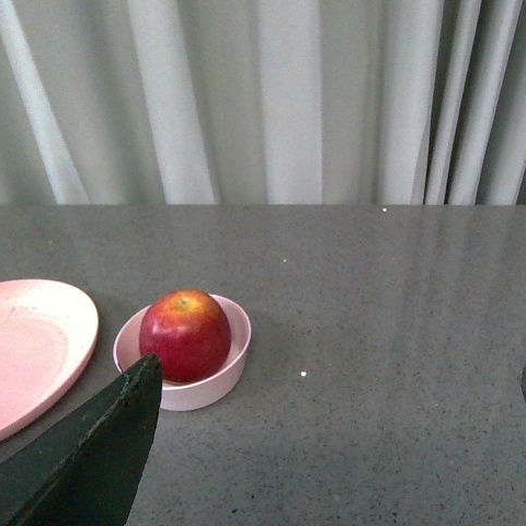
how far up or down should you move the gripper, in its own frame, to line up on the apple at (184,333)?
down: 5.9 in
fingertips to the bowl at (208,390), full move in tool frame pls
left: 3.5 in / down: 7.8 in / forward: 7.3 in
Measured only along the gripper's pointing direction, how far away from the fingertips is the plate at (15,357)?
approx. 9.6 in
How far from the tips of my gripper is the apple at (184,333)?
approx. 10.7 in
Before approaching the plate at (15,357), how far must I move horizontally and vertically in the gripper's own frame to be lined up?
left: 11.5 in / down: 8.5 in
